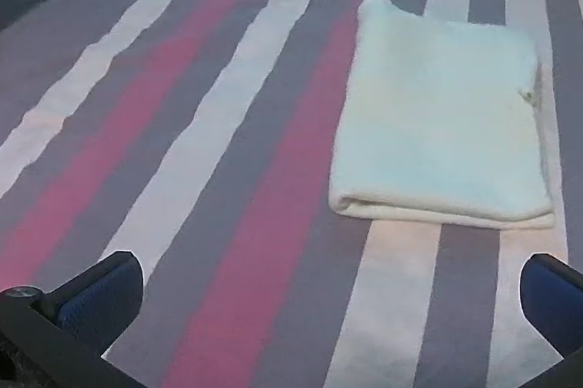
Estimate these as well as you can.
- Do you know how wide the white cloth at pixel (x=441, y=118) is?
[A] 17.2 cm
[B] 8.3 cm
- A
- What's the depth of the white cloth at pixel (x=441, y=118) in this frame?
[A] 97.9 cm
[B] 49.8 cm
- B
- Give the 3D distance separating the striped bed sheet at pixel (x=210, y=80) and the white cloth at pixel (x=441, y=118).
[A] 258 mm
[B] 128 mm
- A
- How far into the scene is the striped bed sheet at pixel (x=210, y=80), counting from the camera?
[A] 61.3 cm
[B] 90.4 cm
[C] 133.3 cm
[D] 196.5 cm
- A
